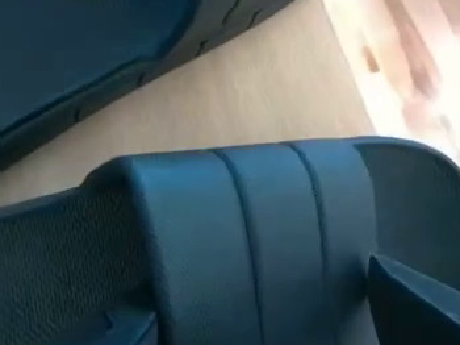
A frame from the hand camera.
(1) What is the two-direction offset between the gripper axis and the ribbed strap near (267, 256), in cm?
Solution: Translate 1 centimeter to the left and 1 centimeter up.
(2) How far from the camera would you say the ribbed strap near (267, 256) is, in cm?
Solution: 10 centimeters from the camera.
